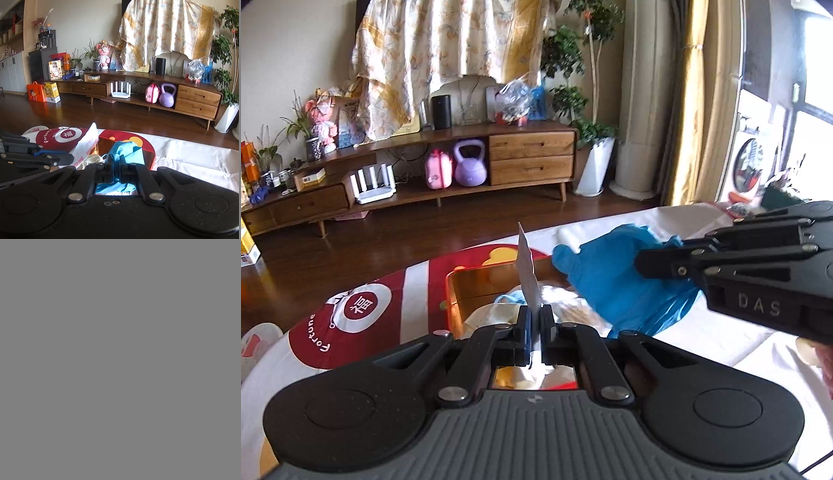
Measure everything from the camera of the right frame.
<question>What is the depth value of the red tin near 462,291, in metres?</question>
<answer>0.350 m</answer>
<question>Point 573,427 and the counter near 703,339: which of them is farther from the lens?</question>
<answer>The counter near 703,339</answer>
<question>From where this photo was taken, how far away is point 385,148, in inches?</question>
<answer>48.8 in</answer>
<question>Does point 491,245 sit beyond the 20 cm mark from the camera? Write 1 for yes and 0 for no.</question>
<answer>1</answer>
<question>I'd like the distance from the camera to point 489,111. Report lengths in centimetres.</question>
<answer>157.4 cm</answer>
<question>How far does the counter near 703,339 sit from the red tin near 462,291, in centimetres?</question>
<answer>33.1 cm</answer>
